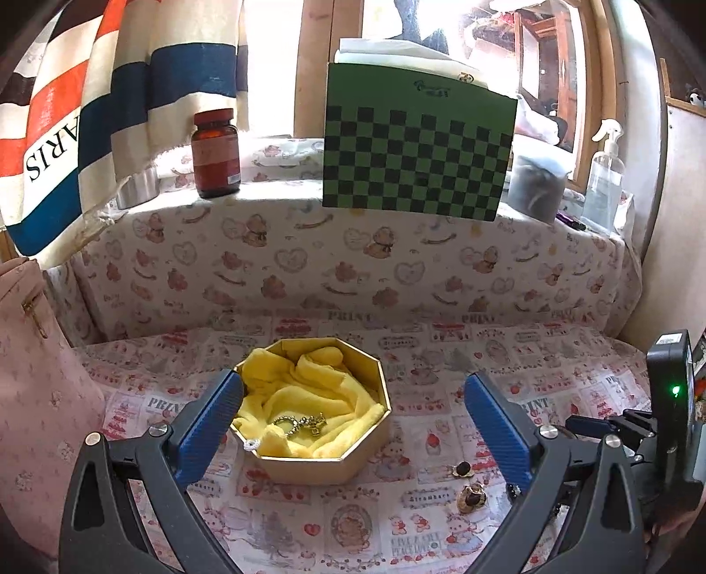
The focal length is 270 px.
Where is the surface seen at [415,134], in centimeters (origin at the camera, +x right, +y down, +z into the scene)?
(5.4, -13.5, 19.3)

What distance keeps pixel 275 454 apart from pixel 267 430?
1.6 cm

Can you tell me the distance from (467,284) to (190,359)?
0.340m

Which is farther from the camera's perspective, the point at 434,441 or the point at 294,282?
the point at 294,282

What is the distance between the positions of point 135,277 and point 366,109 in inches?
13.76

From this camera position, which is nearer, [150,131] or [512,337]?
[150,131]

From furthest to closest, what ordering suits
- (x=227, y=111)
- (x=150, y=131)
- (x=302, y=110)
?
(x=302, y=110) > (x=227, y=111) > (x=150, y=131)

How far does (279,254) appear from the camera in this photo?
283 mm

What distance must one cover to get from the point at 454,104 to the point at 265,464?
0.301m

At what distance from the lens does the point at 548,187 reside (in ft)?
0.851

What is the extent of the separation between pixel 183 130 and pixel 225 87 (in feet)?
0.215

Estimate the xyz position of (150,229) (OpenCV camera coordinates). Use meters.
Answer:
(-0.239, -0.079, 0.252)

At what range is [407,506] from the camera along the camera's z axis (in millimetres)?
144

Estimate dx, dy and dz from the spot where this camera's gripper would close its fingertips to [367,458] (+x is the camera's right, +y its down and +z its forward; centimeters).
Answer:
(1.2, 8.2, 3.8)

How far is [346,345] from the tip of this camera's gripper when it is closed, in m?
0.098

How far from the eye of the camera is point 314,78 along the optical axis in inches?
11.74

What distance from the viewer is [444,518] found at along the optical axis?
134 millimetres

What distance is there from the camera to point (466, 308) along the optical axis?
0.336m

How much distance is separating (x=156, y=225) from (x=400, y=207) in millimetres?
273

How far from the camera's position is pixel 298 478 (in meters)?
0.146

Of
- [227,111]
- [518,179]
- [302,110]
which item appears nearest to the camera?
[227,111]

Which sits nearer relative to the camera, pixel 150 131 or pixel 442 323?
pixel 150 131

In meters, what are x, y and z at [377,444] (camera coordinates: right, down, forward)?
(0.019, 0.107, 0.173)

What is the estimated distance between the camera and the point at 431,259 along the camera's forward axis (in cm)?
29.3

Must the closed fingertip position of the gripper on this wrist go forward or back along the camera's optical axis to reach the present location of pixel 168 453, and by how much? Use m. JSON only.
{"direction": "back", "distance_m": 0.073}

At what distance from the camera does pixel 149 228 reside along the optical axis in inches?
9.89

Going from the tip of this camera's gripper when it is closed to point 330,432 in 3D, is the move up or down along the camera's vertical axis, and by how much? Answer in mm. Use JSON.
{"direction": "down", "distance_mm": 66}
